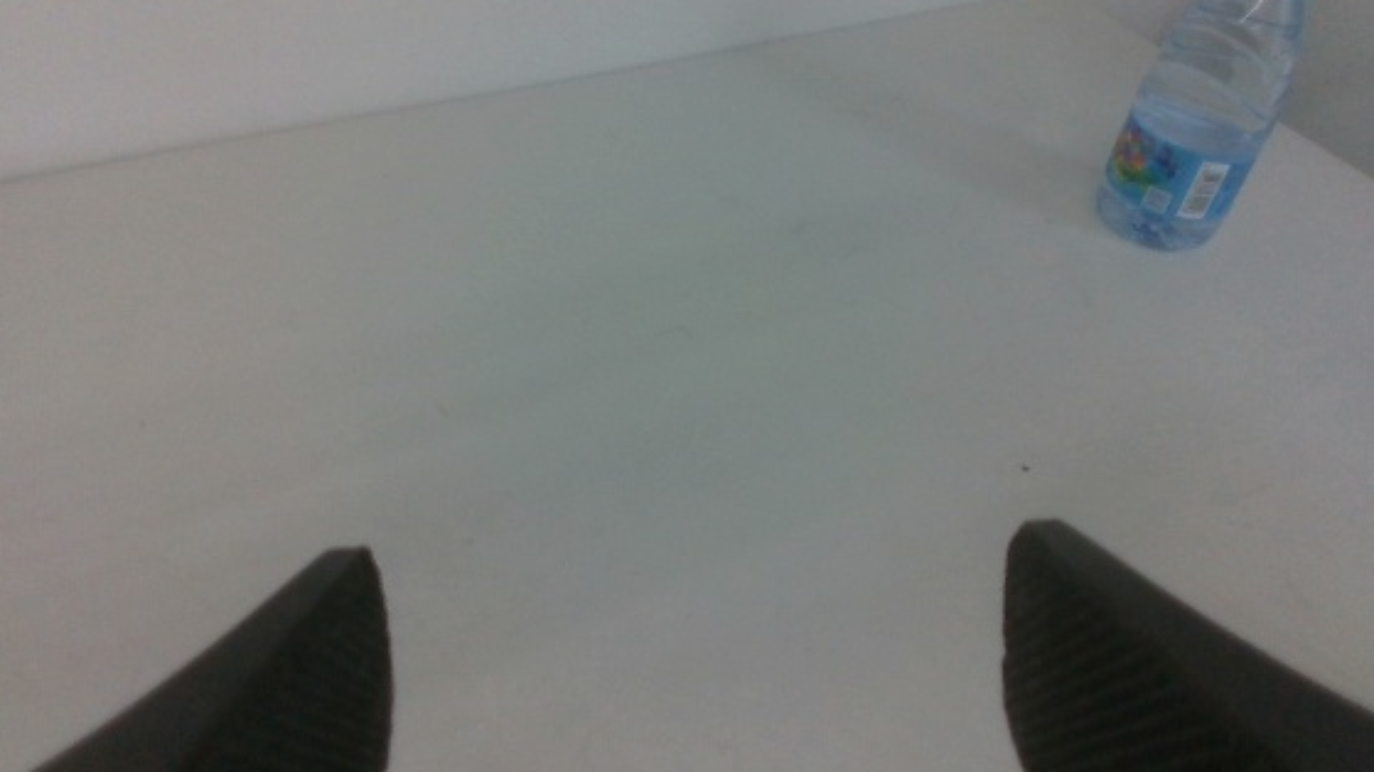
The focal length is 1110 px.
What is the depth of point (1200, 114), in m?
0.53
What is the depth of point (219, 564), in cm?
39.8
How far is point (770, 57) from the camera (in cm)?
74.7
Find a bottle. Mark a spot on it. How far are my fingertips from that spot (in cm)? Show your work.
Where the fingertips would meet: pixel (713, 618), depth ~ 11.9 cm
Bottle: pixel (1210, 94), depth ~ 52.2 cm
Ahead = object depth - fingertip depth = 52.2 - 11.9 = 40.3 cm
Right of the fingertips ~ 24.5 cm
Down from the fingertips ~ -14.0 cm
Total distance = sqrt(ahead**2 + right**2 + down**2) = sqrt(40.3**2 + 24.5**2 + (-14.0)**2) = 49.2 cm
